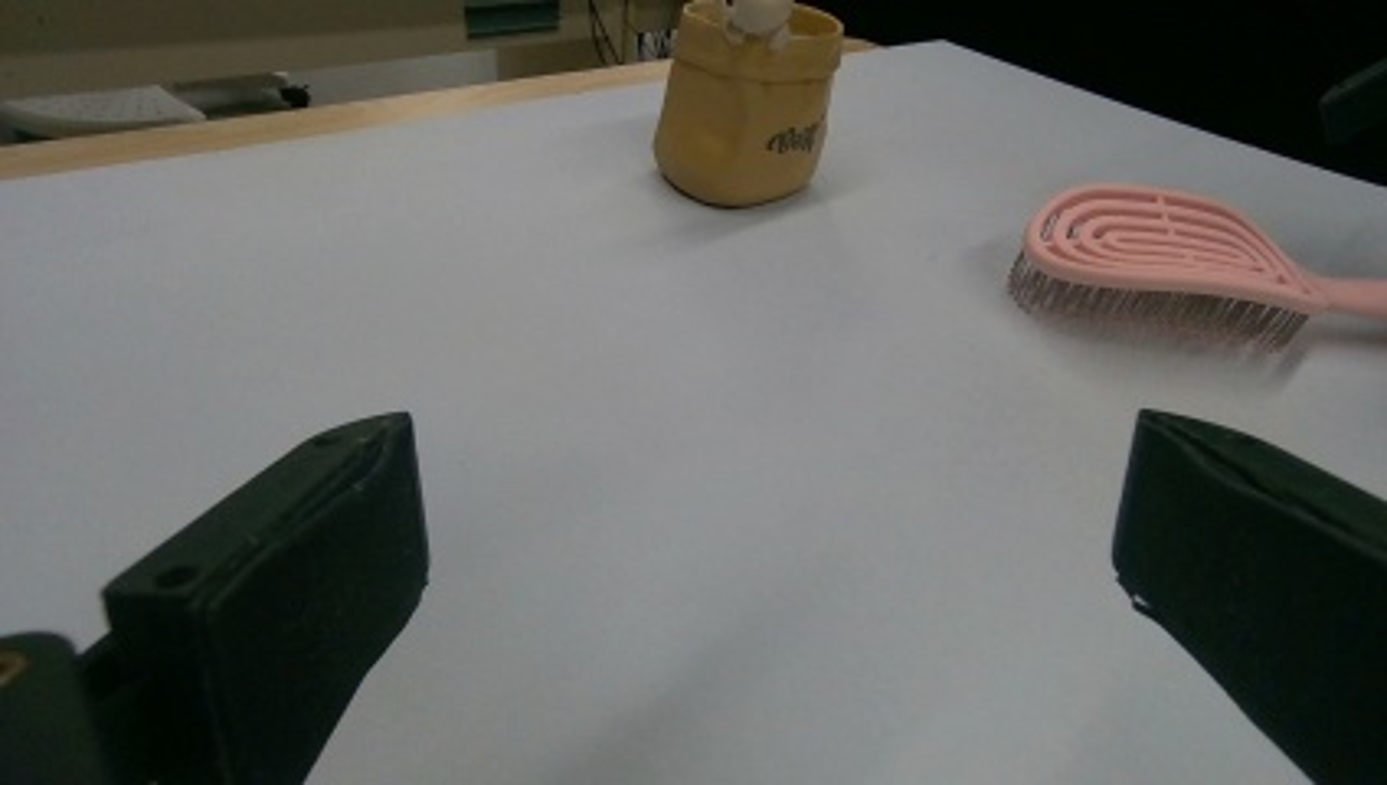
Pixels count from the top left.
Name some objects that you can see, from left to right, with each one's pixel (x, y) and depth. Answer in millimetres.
- yellow fabric bag: [744, 119]; 313 mm
- pink hair brush: [1123, 256]; 292 mm

